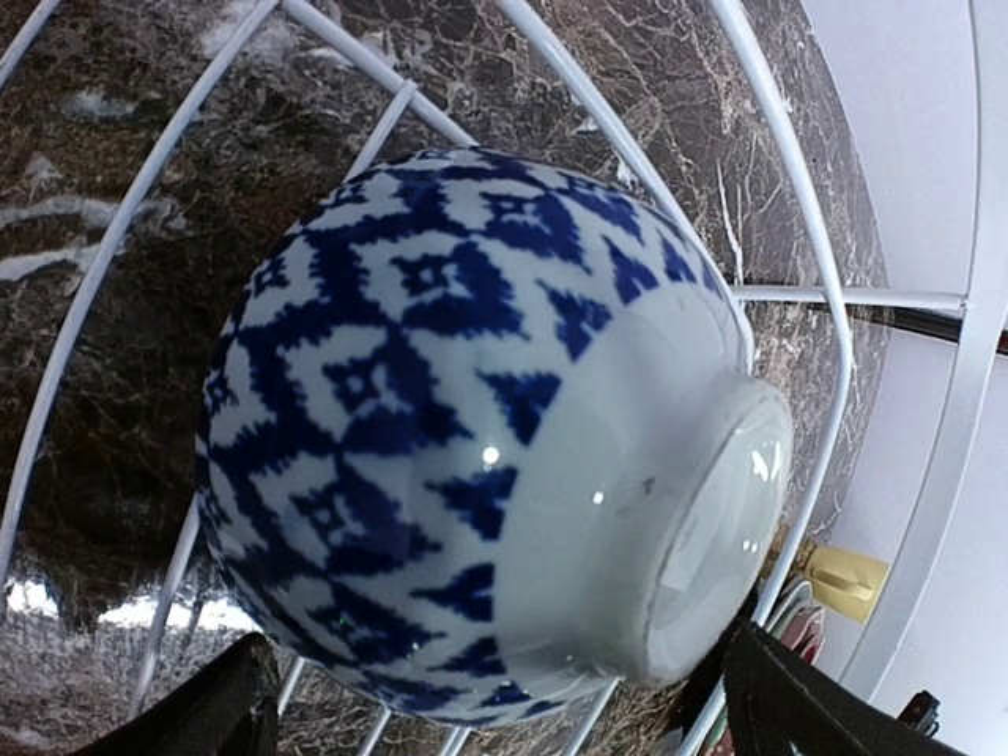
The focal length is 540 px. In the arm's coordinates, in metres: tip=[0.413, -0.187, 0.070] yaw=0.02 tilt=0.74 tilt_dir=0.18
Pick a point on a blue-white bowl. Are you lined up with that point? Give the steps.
Blue-white bowl: at (495, 449)
Where the gripper would land if lowered straight down: (360, 546)
Gap right in the image ≈ -0.014 m (as if seen from straight overhead; perspective puts the point's pixel right of the landing spot)
Gap up in the image ≈ 0.055 m
Image right, in the arm's axes = (cos(yaw), sin(yaw)) = (cos(0.02), sin(0.02)) = (1.000, 0.020)
Image up, in the arm's axes = (-sin(yaw), cos(yaw)) = (-0.020, 1.000)
Move = gap right * image right + gap up * image up = -0.014 * (1.000, 0.020) + 0.055 * (-0.020, 1.000) = (-0.015, 0.055) m
Target = tip + move = (0.413, -0.187) + (-0.015, 0.055) = (0.398, -0.132) m
Distance to move = sqrt((-0.015)^2 + 0.055^2) = 0.057 m
Lined up (within 0.02 m)? 0.057 >= 0.02, so no
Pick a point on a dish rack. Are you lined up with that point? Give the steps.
Dish rack: at (893, 618)
Where the gripper would land if lowered straight down: (360, 546)
Gap right in the image ≈ 0.069 m
Gap up in the image ≈ -0.003 m
Image right, in the arm's axes = (cos(yaw), sin(yaw)) = (cos(0.02), sin(0.02)) = (1.000, 0.020)
Image up, in the arm's axes = (-sin(yaw), cos(yaw)) = (-0.020, 1.000)
Move = gap right * image right + gap up * image up = 0.069 * (1.000, 0.020) + (-0.003) * (-0.020, 1.000) = (0.069, -0.002) m
Target = tip + move = (0.413, -0.187) + (0.069, -0.002) = (0.482, -0.189) m
Distance to move = sqrt(0.069^2 + (-0.002)^2) = 0.069 m
Lined up (within 0.02 m)? 0.069 >= 0.02, so no
